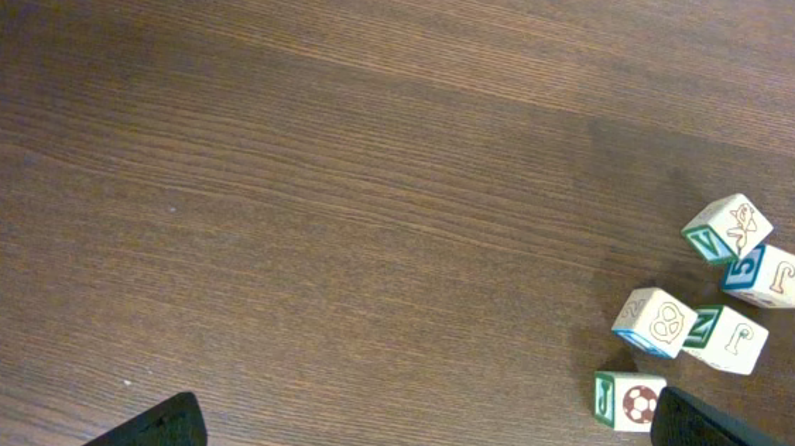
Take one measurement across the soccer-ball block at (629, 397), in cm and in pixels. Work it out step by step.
Real size ≈ 3.2 cm
Edges: (628, 431), (630, 373)
Apparent size = √((630 − 628)² + (431 − 373)²) = 58 px
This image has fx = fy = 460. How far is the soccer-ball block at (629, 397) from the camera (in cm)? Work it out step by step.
Depth = focal length × real size / apparent size = 460 × 3.2 / 58 = 25.4 cm
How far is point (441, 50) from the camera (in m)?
0.317
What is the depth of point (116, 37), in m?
0.306
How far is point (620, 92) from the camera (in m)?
0.319
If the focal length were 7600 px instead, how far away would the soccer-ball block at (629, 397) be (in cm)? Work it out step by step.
Depth = focal length × real size / apparent size = 7600 × 3.2 / 58 = 419.3 cm
